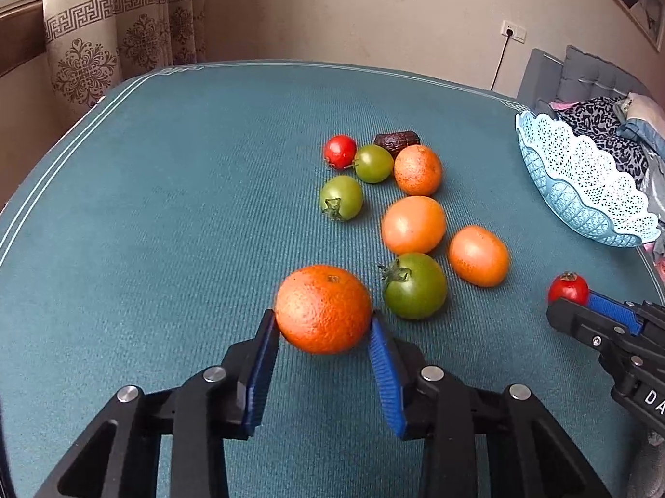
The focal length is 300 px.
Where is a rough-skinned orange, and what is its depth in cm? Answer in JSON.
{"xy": [323, 308], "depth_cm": 10.5}
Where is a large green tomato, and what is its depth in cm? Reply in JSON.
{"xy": [415, 286], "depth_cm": 13.8}
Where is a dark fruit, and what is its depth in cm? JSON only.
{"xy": [397, 140], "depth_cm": 22.4}
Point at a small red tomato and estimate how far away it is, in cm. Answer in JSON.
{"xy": [340, 151], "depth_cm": 22.0}
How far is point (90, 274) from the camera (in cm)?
14.8
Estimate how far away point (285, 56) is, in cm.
119.3
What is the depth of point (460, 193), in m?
0.237
